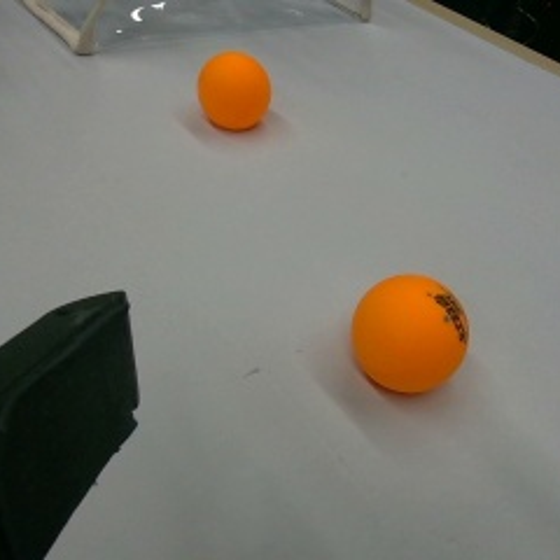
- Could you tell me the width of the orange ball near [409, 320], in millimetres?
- 37 millimetres
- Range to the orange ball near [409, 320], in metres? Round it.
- 0.16 metres
